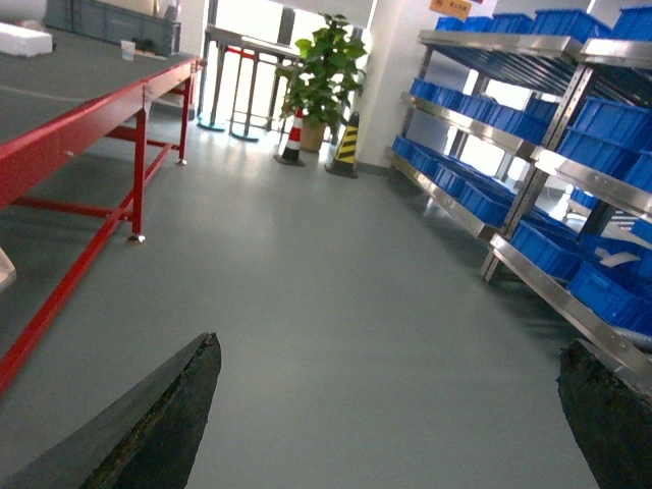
Find the depth of point (136, 457). A rough figure will do.
6 cm
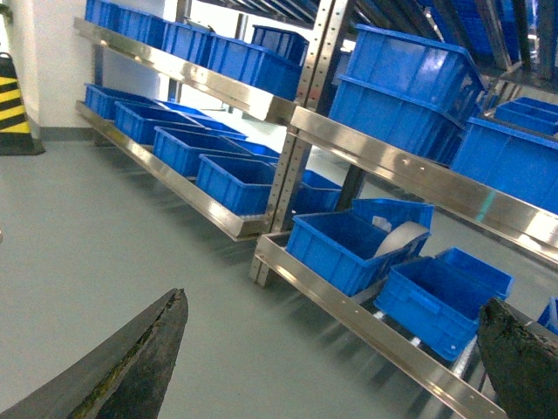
Find the depth of point (388, 305). A rough figure will do.
128 cm
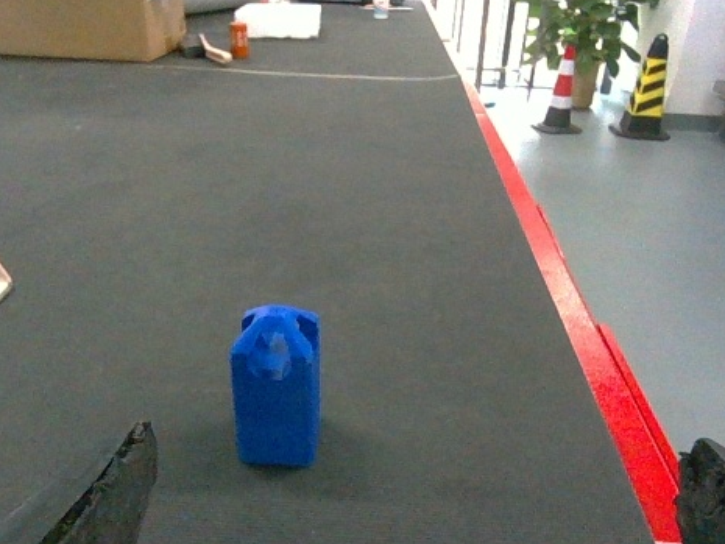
Find the depth of the red strip @ (580, 340). A rough figure will do.
50 cm
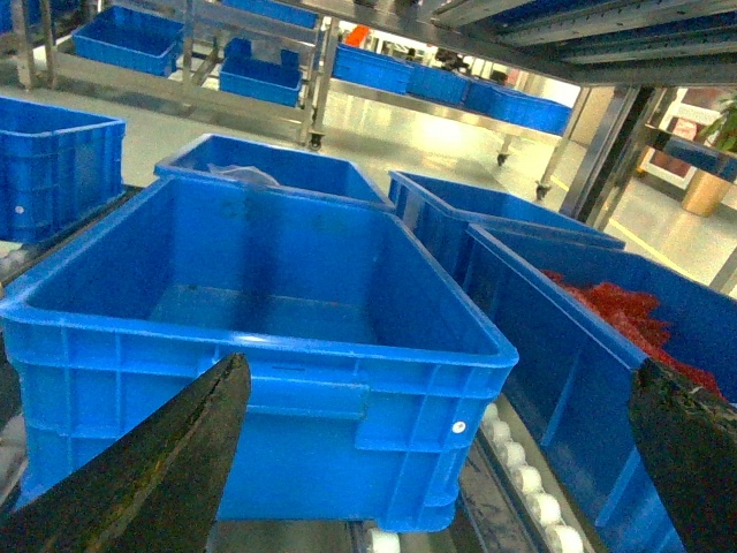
Find the depth of point (164, 191). A rough figure will do.
57 cm
